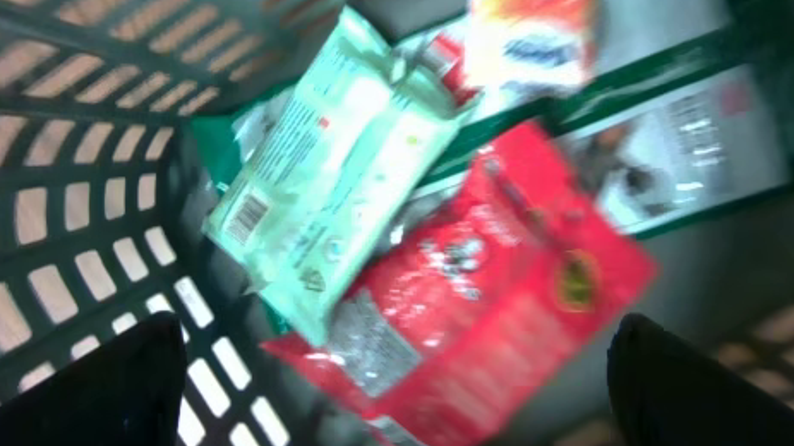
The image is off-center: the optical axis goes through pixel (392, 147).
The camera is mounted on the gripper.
> Give me the position of the red pack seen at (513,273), taking the gripper's closed fingertip point as the reference, in cm along the camera axes (x right, y forward, z up).
(5.4, 14.9, -2.2)
> position of the pale green soft plastic pouch wrt camera, x right, y forward, z up, units cm?
(-1.1, 24.2, 0.9)
